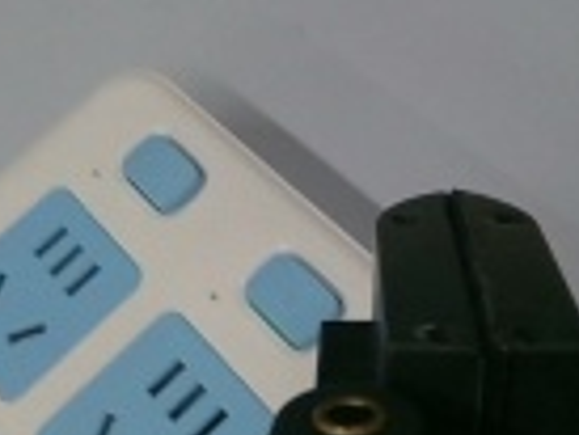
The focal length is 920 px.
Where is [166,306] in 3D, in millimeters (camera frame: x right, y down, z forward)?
(-22, 16, 170)

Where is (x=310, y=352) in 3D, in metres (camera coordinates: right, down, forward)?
(0.004, 0.023, 0.156)

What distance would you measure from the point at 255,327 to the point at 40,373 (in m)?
0.04

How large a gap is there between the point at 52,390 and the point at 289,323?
4.6cm

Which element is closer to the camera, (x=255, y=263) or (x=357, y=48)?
(x=255, y=263)

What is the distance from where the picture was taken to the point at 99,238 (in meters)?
0.18

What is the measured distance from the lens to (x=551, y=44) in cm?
20.6

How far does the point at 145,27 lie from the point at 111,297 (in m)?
0.10

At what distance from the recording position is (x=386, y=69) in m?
0.22

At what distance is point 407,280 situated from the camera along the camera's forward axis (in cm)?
8.6

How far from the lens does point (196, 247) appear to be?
6.87 inches

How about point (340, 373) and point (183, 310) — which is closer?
point (340, 373)

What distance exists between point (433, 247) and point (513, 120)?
0.12 metres

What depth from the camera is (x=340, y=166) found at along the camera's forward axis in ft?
0.69

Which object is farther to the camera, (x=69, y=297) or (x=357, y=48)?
(x=357, y=48)

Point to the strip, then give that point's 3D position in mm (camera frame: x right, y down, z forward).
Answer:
(95, 327), at (-35, 20, 173)

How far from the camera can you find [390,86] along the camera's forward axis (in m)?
0.21

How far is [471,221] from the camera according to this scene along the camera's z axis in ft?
0.32
